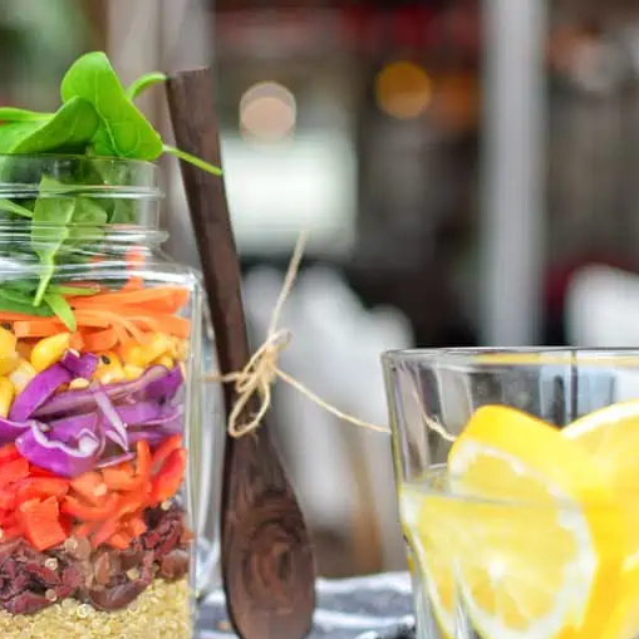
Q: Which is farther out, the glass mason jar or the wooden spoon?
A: the wooden spoon
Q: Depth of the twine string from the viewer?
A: roughly 53cm
